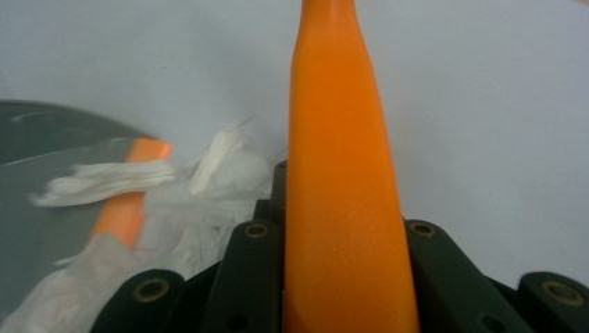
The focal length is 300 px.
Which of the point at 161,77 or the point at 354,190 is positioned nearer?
the point at 354,190

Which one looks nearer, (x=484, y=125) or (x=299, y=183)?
(x=299, y=183)

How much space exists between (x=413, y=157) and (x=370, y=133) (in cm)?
7.2

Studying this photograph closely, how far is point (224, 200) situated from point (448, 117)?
0.117m

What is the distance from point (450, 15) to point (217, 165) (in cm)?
17.1

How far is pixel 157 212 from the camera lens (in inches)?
4.96

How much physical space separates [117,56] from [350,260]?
0.654ft

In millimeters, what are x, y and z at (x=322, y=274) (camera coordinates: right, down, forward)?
(6, 23, 65)

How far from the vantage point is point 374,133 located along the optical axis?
3.18 inches

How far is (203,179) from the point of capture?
0.135 meters

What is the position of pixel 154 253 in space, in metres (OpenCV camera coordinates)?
(-0.053, 0.034, 0.115)

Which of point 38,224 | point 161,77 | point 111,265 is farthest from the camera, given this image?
point 161,77

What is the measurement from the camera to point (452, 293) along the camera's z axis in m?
0.056

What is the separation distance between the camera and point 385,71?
6.67 inches

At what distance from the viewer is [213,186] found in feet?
0.433

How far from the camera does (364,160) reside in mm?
76

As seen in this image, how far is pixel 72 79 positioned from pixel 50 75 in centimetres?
1.7

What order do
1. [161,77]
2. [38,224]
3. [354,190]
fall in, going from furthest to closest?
[161,77]
[38,224]
[354,190]

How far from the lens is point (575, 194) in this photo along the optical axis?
5.06 inches

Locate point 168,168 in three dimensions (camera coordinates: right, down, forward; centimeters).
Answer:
(-6.2, 0.1, 14.9)

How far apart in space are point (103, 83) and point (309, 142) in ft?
0.529

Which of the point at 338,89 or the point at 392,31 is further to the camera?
the point at 392,31

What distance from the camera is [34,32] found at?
209 mm
